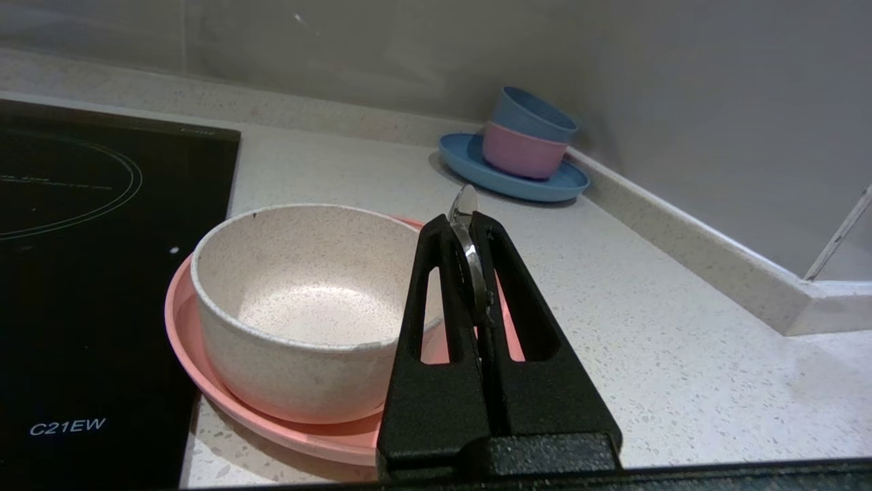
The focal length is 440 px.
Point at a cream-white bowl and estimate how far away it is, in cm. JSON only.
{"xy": [301, 266], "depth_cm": 25.8}
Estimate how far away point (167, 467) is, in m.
0.16
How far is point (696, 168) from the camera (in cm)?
48.5
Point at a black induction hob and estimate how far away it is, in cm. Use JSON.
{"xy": [116, 181], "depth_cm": 34.3}
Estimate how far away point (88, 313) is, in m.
0.22
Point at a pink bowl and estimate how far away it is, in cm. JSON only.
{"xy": [525, 155], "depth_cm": 58.5}
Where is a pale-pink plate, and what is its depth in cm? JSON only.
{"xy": [289, 434], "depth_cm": 15.4}
